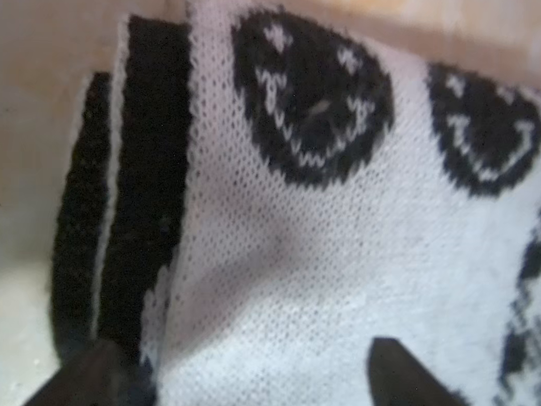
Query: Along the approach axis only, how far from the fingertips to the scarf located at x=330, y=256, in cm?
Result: 3.4
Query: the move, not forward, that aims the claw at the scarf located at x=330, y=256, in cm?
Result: 3.3 right, then 0.3 up
